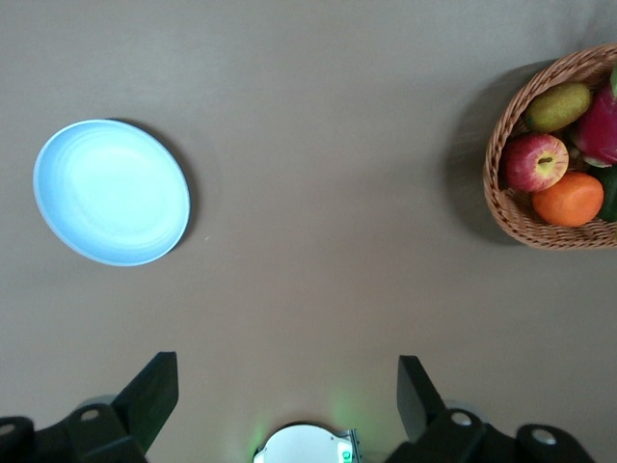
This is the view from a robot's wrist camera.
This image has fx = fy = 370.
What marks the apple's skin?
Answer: The apple's red skin has a yellowish patch with fine speckles.
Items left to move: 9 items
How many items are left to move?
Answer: There are 9 items left to move.
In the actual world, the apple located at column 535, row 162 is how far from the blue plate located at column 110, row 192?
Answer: They're about 54.1 cm apart.
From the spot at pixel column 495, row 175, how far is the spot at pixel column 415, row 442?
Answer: Around 42.8 cm.
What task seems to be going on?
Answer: The robot may be about to move items between the basket and the plate.
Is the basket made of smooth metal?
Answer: No, the basket is woven and brown, like wicker.
